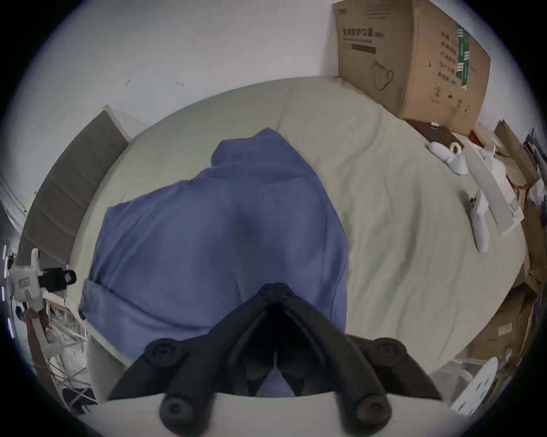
Which of the spot at pixel (331, 135) and the spot at pixel (271, 297) is at the greater distance from the camera? I think the spot at pixel (331, 135).
For this image, determine the depth of the spot at pixel (252, 171). 10.4 inches from the camera.
Estimate how far from the lens the spot at pixel (205, 306) is. The depth is 6.9 inches.
I want the one farther from the camera, the spot at pixel (216, 164) or the spot at pixel (386, 219). The spot at pixel (216, 164), by depth.
How far apart, point to point, are the spot at pixel (271, 297) and the spot at pixel (331, 135)? The distance is about 14.0 inches.
Calculate the distance from the spot at pixel (366, 129) to the spot at pixel (252, 171). That's roughly 12.1 inches.
Depth of the spot at pixel (366, 129) from the viewer? Approximately 12.6 inches.
